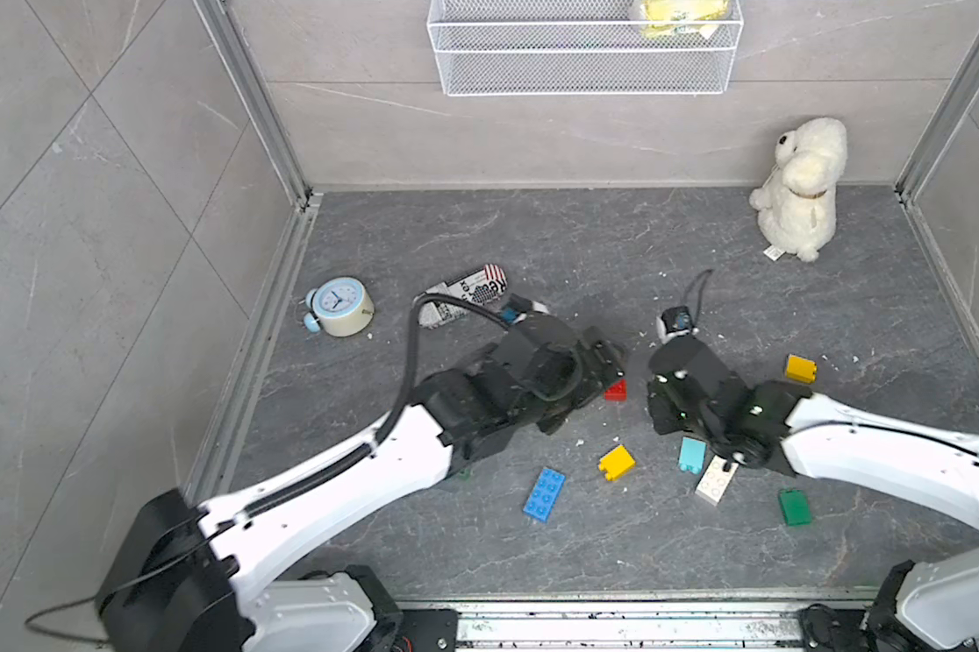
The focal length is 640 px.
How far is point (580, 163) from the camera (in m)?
1.225
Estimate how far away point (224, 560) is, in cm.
41.7
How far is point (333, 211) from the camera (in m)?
1.198
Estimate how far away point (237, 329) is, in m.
1.079
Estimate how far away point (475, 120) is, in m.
1.149
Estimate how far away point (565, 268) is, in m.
1.108
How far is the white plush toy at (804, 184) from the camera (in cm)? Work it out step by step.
Edge pixels: (774, 248), (834, 120)
Physical size ≈ 23.1 cm
Size in the image = √((834 − 774)² + (248 − 120)²) = 141 px
Distance from the camera = focal length × physical size ÷ size in the image = 640 × 23.1 ÷ 141 = 104.9 cm
